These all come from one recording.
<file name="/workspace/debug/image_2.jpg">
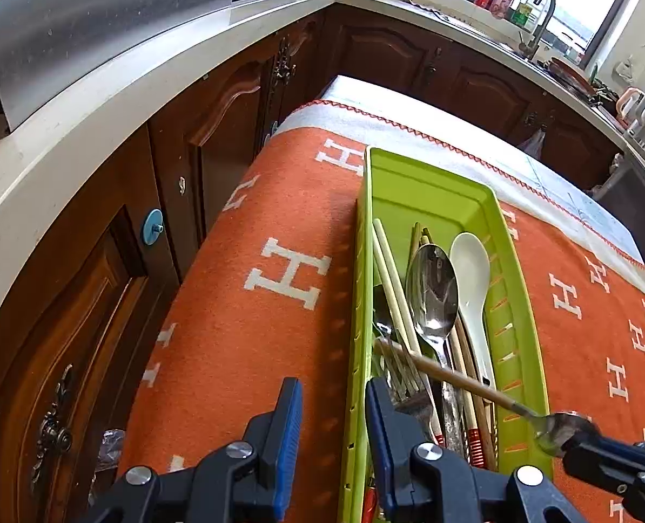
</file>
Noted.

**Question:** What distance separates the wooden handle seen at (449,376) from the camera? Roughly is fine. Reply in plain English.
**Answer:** Looks like 173 mm.

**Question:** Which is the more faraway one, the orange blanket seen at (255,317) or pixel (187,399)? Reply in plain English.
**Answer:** It would be the orange blanket seen at (255,317).

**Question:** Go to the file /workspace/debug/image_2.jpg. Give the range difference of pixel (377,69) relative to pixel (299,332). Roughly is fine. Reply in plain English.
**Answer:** Looks like 691 mm.

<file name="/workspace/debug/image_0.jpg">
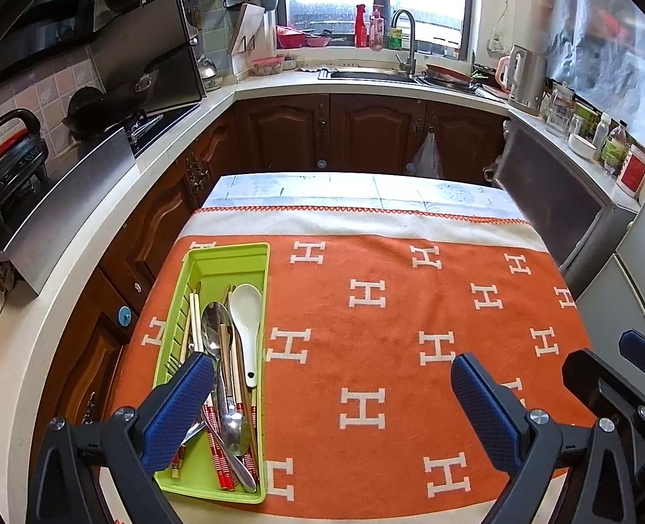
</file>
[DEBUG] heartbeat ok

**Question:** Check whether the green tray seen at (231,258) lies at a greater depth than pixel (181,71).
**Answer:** Nope.

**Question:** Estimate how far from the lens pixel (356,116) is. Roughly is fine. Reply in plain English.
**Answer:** Its depth is about 955 mm.

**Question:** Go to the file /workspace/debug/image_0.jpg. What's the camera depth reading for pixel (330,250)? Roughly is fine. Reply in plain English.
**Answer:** Roughly 414 mm.

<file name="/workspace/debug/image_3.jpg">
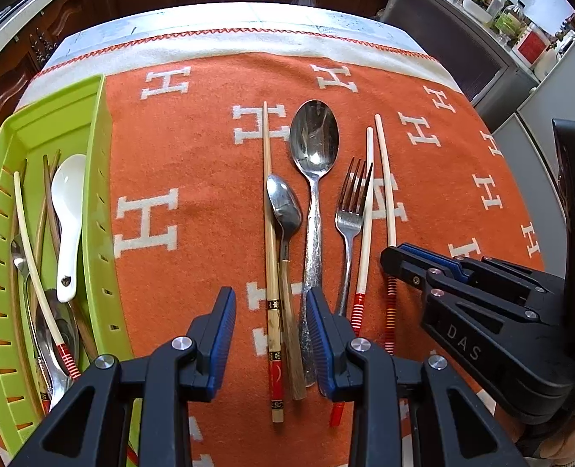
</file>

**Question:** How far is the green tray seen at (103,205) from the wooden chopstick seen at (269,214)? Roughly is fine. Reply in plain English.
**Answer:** That's roughly 112 mm.

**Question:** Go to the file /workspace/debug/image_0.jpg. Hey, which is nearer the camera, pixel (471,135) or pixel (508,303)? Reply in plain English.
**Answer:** Pixel (508,303), by the look of it.

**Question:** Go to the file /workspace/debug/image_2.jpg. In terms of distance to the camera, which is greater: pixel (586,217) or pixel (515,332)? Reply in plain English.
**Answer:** Looks like pixel (586,217).

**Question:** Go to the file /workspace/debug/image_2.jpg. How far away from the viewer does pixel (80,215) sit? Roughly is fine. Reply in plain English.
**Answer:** Estimated at 182 mm.

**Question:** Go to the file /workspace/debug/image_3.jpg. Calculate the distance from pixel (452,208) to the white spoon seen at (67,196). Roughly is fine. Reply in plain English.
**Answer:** 324 mm

